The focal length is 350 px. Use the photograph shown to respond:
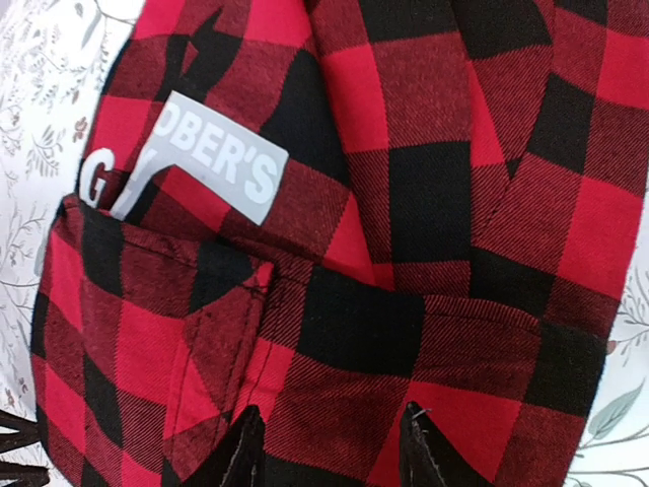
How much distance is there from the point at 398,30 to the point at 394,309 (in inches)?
3.64

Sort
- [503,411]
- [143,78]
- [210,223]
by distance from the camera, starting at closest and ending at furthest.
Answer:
1. [503,411]
2. [210,223]
3. [143,78]

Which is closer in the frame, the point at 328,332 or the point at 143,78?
the point at 328,332

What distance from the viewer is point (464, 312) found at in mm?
98

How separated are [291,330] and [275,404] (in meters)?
0.03

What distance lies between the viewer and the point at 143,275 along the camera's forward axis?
10.4cm

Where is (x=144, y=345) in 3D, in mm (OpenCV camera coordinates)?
(-66, 37, 109)

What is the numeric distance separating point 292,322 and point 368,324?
24mm

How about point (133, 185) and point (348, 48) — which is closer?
point (348, 48)

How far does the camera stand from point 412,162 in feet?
0.36

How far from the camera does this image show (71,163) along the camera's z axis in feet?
0.58

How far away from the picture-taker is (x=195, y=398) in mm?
111

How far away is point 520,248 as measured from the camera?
10.2 cm

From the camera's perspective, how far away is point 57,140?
18.3 cm

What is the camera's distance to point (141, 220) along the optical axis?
0.422 ft

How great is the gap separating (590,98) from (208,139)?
5.87 inches

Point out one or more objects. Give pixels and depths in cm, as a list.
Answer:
- shirt [385, 202]: 11.1 cm

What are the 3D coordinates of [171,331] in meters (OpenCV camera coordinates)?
(-0.053, 0.031, 0.109)
